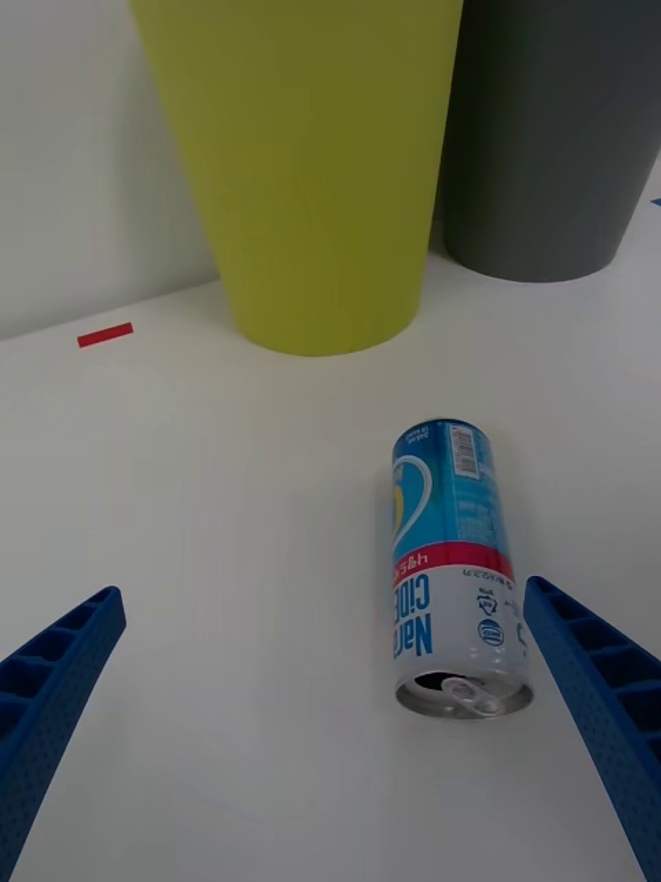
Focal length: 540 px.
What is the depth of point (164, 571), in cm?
28.5
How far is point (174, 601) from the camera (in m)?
0.271
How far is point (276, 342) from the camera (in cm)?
41.2
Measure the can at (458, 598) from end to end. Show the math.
Actual size ~ 13.6 cm
Edges: (448, 421), (465, 718)
Size in pixels = sqrt((465 - 448)**2 + (718 - 421)**2) = 297 px
